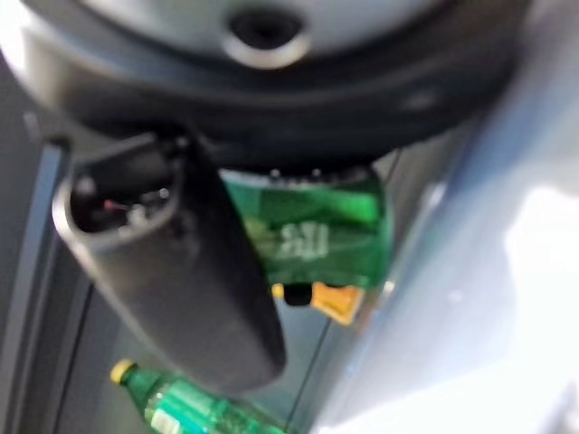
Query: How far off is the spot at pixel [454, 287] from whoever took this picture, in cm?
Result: Somewhere near 8.4 cm.
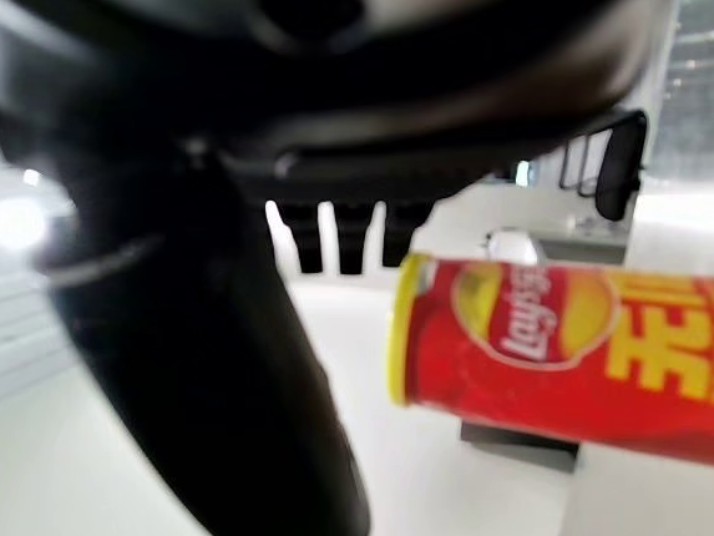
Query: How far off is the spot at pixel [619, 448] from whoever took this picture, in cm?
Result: Somewhere near 12.6 cm.
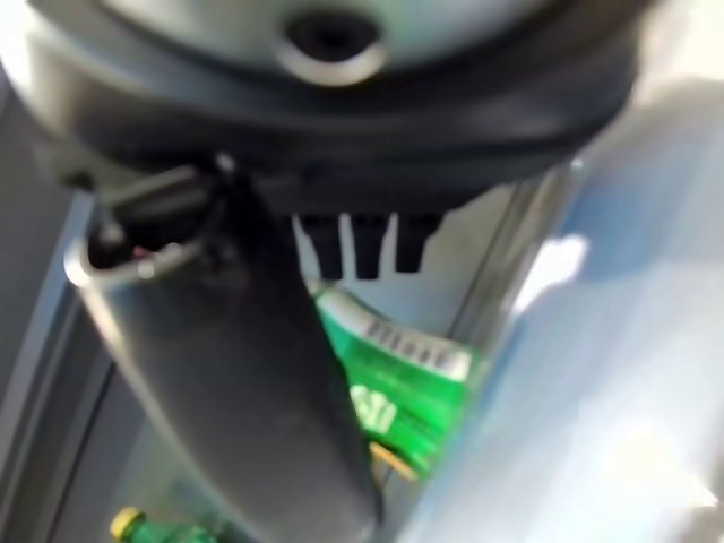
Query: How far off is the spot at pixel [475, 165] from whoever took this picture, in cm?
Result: Somewhere near 5.6 cm.
